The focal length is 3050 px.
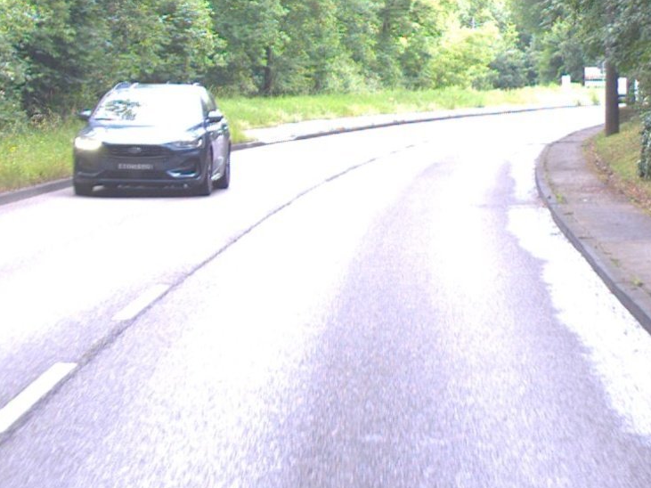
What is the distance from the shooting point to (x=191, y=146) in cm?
4058

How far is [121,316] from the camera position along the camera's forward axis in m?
19.2

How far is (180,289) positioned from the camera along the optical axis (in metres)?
21.9

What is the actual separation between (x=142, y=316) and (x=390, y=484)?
764 centimetres

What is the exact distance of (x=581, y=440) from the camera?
13.2 metres

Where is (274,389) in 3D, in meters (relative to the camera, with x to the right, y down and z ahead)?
(-0.25, 0.71, 15.06)

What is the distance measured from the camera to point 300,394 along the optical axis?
14987 mm

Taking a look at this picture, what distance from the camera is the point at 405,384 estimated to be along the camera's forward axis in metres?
15.4

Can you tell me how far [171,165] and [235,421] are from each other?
26940mm

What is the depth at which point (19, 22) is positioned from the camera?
44.0m

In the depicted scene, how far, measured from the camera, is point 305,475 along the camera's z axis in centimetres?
1189

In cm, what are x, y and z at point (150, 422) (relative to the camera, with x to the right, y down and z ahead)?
(-78, 79, 1366)

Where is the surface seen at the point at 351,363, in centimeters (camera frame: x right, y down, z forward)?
(14, 64, 1638)

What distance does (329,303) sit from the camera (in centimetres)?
2088
